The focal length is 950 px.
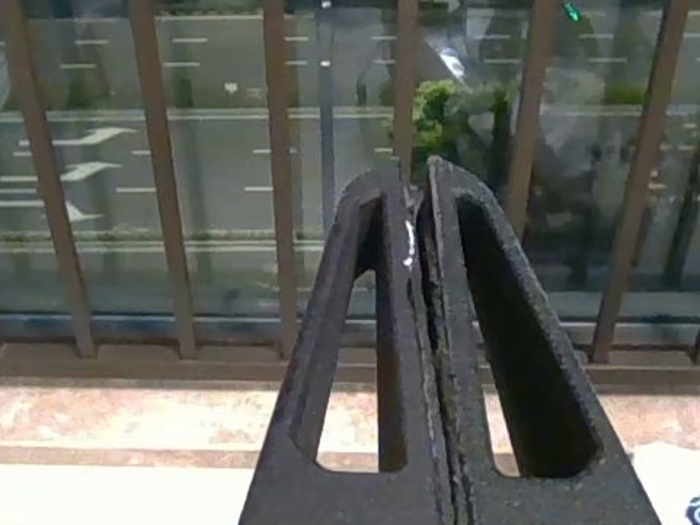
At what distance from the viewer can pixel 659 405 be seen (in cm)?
119.3

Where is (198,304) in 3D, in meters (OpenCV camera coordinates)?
(-0.190, 0.051, 1.173)

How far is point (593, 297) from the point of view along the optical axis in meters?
1.162

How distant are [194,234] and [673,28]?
564 millimetres

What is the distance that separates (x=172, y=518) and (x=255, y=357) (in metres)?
0.273

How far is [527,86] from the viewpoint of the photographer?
944mm

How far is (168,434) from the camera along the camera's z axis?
1165mm

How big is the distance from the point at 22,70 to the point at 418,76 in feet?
1.315

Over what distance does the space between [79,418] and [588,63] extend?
738 millimetres

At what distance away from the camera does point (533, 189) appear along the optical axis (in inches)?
41.33

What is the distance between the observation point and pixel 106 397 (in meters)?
1.197

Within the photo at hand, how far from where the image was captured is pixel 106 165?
1028 mm

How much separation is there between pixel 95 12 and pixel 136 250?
314 millimetres

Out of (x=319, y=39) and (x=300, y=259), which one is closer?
(x=319, y=39)

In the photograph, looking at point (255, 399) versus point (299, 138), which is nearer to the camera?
point (299, 138)

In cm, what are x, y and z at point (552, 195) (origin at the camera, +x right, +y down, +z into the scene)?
(22.4, -7.7, 105.8)

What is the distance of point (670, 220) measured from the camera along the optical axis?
108.9 cm

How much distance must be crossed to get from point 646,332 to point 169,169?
0.633m

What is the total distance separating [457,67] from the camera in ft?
3.104

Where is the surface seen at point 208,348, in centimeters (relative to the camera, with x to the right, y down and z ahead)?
(-18.0, 10.7, 119.4)
